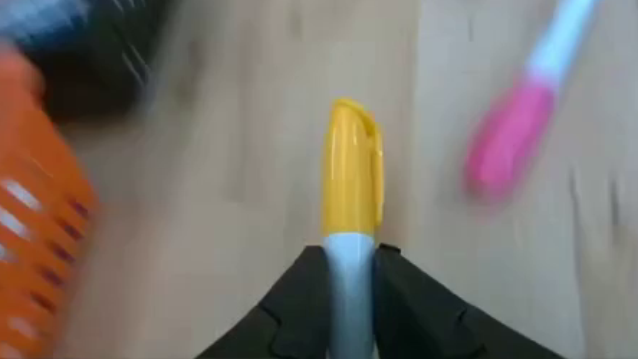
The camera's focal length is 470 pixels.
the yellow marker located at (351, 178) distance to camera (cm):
10.9
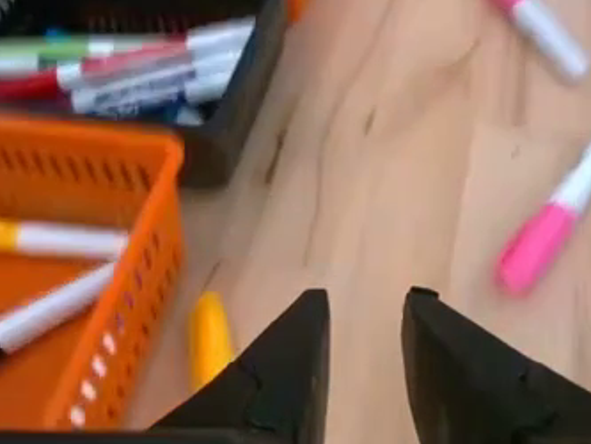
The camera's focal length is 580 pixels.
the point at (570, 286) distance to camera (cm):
19.7
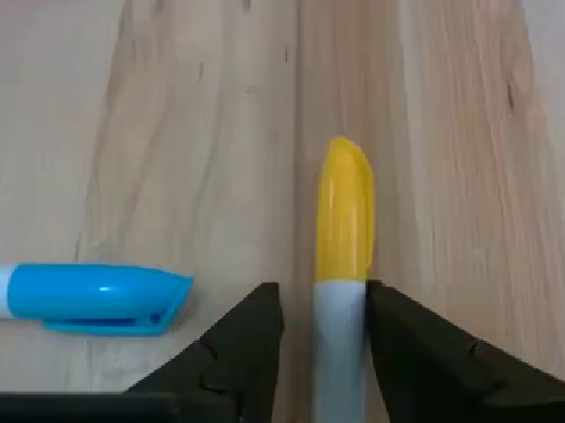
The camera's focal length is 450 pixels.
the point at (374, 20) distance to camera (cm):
14.3
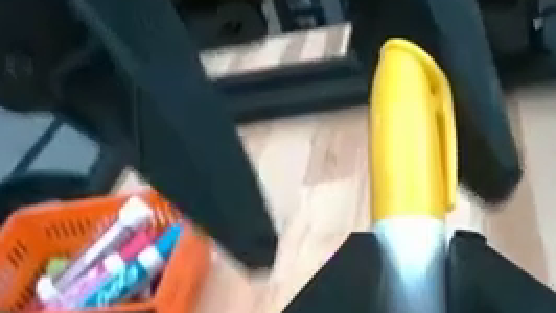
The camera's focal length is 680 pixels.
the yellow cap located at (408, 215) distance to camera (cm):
10.4
